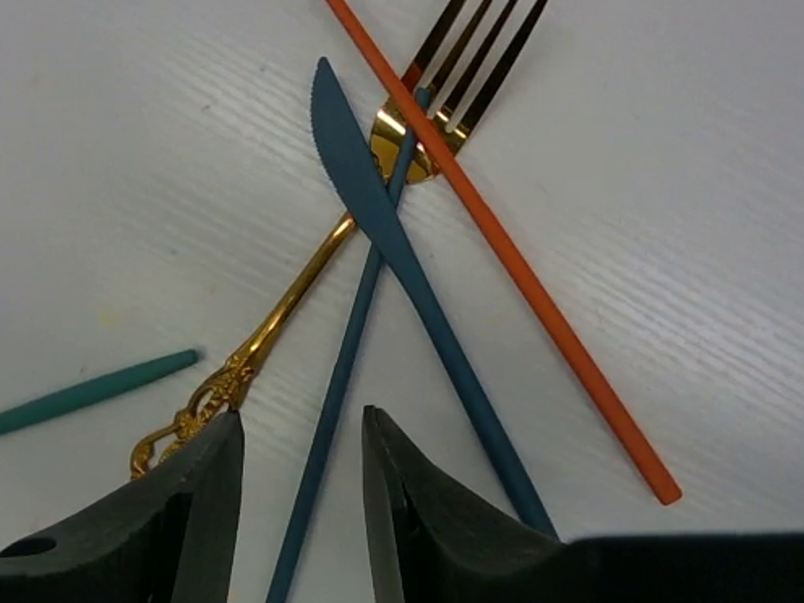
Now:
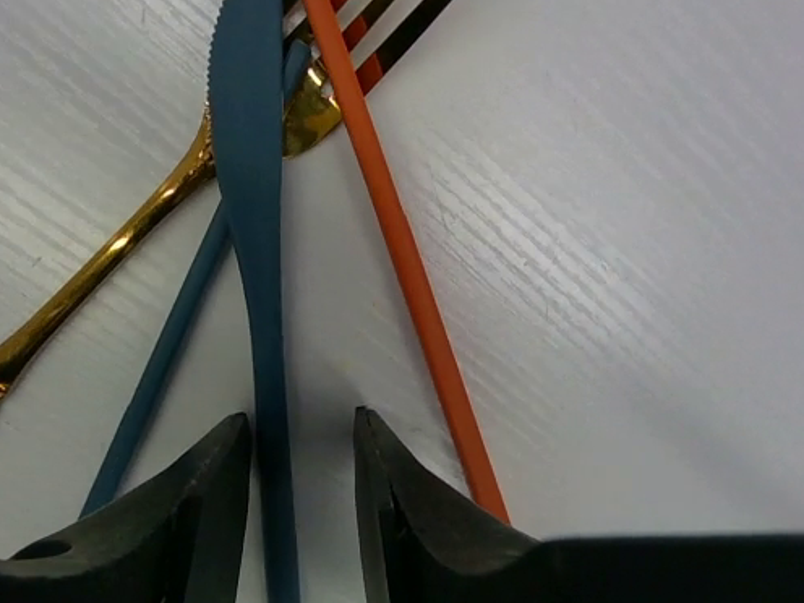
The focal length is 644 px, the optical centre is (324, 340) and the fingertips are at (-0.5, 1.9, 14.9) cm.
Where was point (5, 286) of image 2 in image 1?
[248, 300]
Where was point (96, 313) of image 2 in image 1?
[308, 313]
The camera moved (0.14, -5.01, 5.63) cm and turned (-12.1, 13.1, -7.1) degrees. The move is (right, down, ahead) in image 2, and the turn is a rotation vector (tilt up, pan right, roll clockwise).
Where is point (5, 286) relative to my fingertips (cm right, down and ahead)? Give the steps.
In image 1: (248, 300)
Lens distortion: small
Without the rotation = (248, 300) rotated by (12.1, -13.1, 7.1) degrees = (101, 133)
Parallax in y = 133 - 286 = -153 px
Pixels from centre = 133 - 340 = -207 px
Depth = (focal length * move down - pixels from centre * move ahead) / parallax = (644 * (-5.01) - (-207) * 5.63) / (-153) = (-3226.44 - (-1165.41)) / (-153) = -2061.03 / (-153) = 13.5 cm
Right of the camera = (x - centre x) * depth / focal length = (5 - 324) * 13.5 / 644 = -6.7 cm
Down from the camera = (y - centre y) * depth / focal length = (286 - 340) * 13.5 / 644 = -1.1 cm
Offset = (right, down, depth) - fingertips = (-6.7, -1.1, 13.5) - (-0.5, 1.9, 14.9) = (-6.2, -3.0, -1.4) cm
Between the fingers? no
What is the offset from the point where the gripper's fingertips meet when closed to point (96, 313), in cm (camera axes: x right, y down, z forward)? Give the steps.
In image 1: (308, 313)
Lens distortion: small
Without the rotation = (308, 313) rotated by (12.1, -13.1, 7.1) degrees = (167, 158)
Parallax in y = 158 - 313 = -155 px
Pixels from centre = 158 - 340 = -182 px
Depth = (focal length * move down - pixels from centre * move ahead) / parallax = (644 * (-5.01) - (-182) * 5.63) / (-155) = (-3226.44 - (-1024.66)) / (-155) = -2201.78 / (-155) = 14.2 cm
Right of the camera = (x - centre x) * depth / focal length = (96 - 324) * 14.2 / 644 = -5.0 cm
Down from the camera = (y - centre y) * depth / focal length = (313 - 340) * 14.2 / 644 = -0.6 cm
Offset = (right, down, depth) - fingertips = (-5.0, -0.6, 14.2) - (-0.5, 1.9, 14.9) = (-4.5, -2.5, -0.7) cm
Between the fingers? no
